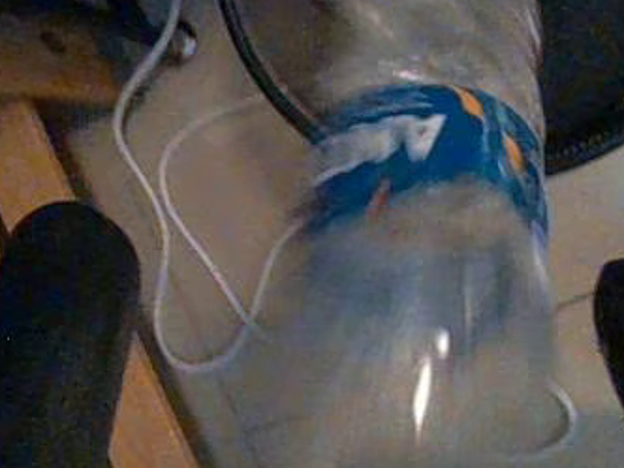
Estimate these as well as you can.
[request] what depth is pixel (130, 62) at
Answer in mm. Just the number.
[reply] 637
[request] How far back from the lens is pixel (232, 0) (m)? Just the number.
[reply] 0.341
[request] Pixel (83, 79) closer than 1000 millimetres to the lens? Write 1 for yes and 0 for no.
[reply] 1
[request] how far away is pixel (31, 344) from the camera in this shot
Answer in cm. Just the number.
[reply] 7.1
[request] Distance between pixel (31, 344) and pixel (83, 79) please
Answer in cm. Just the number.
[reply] 54.3
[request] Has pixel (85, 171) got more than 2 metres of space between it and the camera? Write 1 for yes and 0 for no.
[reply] 0
